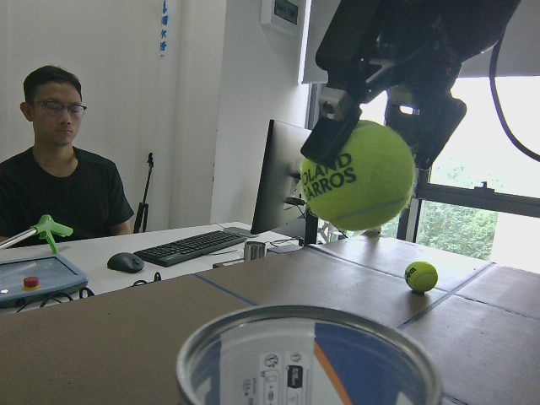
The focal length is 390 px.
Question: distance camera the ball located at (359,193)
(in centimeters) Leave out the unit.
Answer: 22.5

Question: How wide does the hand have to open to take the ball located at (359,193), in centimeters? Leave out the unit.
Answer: 6.7

